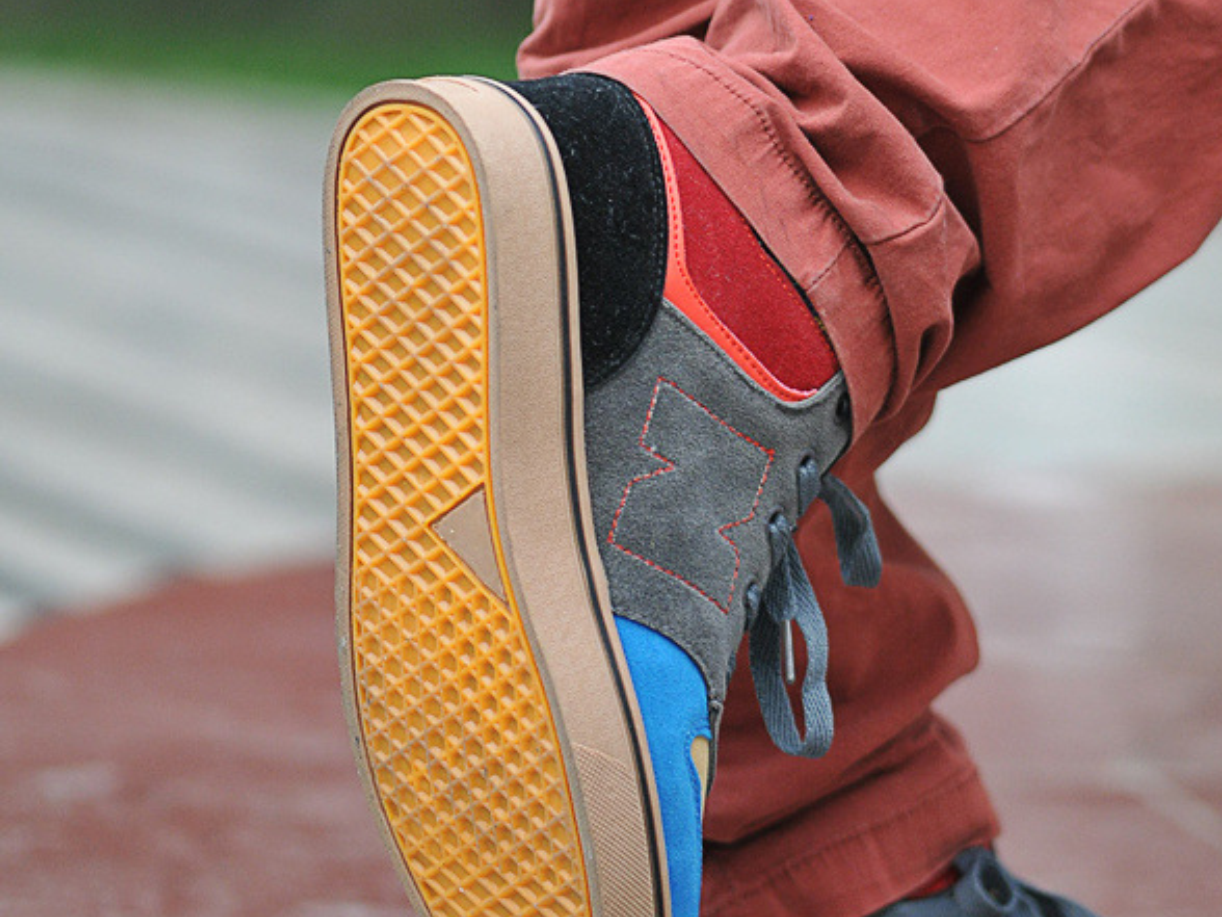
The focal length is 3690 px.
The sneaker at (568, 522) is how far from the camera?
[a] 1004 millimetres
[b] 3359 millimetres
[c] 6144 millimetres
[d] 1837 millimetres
a
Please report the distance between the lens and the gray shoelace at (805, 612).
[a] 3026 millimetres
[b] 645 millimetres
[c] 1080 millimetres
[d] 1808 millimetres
c
